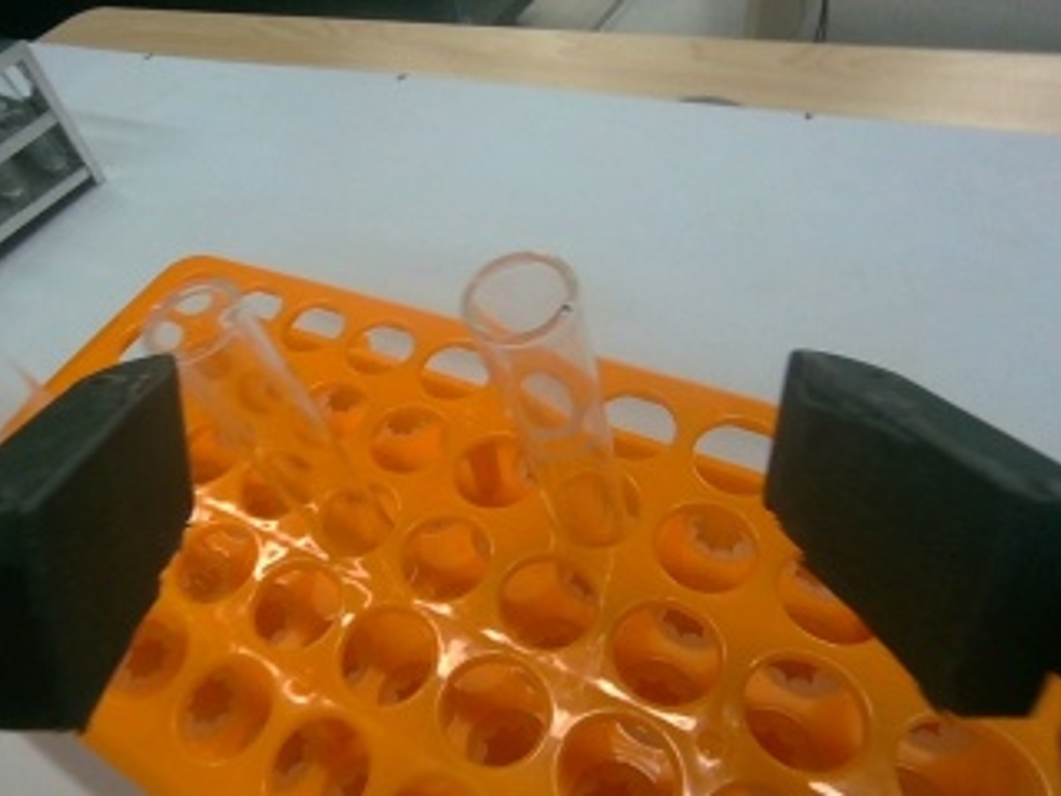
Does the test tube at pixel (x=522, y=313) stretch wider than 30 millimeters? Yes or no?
no
